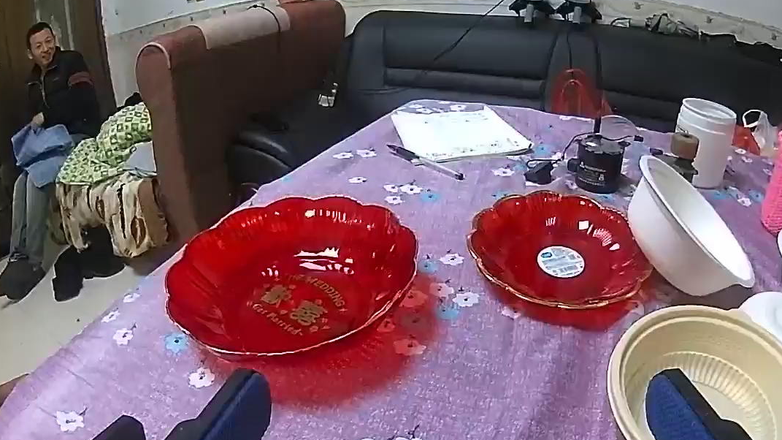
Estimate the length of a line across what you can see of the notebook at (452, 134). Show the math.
True size ≈ 17.7 cm
Edge pixels: (400, 137), (516, 131)
Size in the image = sqrt((516 - 400)^2 + (137 - 131)^2) = 116 px
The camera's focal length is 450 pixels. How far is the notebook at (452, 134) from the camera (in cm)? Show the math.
Distance = focal length * true size / size in the image = 450 * 17.7 / 116 = 68.7 cm
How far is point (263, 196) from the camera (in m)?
0.485
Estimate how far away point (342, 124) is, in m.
1.530
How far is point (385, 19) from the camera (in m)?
1.636
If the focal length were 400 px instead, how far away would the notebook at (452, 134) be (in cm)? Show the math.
Distance = focal length * true size / size in the image = 400 * 17.7 / 116 = 61.0 cm
